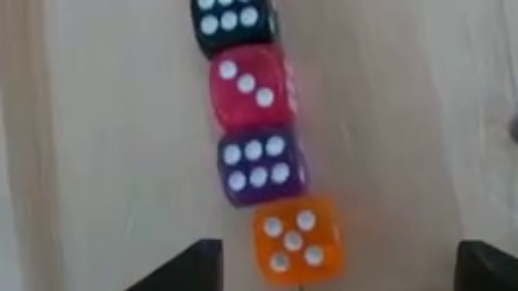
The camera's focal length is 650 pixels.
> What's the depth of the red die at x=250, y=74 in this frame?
113mm
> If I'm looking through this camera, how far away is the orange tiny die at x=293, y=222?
110mm
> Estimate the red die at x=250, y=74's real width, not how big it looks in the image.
15mm
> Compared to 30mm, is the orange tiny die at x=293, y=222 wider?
no
